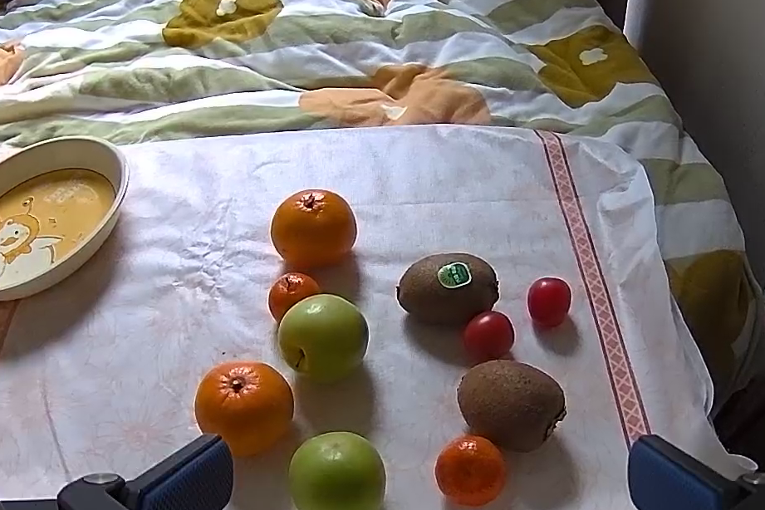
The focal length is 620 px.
1. To find the plain kiwi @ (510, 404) in a copy of this photo flipped top-to-bottom, should you look on the left or right?
right
2. For the longest reach from an image edge to the big orange @ (242, 399), should the arm enter from the left or right edge?
right
3. If the photo were cut vertically halfway between the plain kiwi and the big orange @ (242, 399), would the plain kiwi be on the left or right piece?
right
4. To push the tiny orange @ (468, 467) away from the green apple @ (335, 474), should I put my hand on the right or left side of the tiny orange @ (468, 467), as seen from the camera?
left
5. Reading the objects left to right like words in a sentence, does the green apple come after or before the tiny orange @ (468, 467)?
before
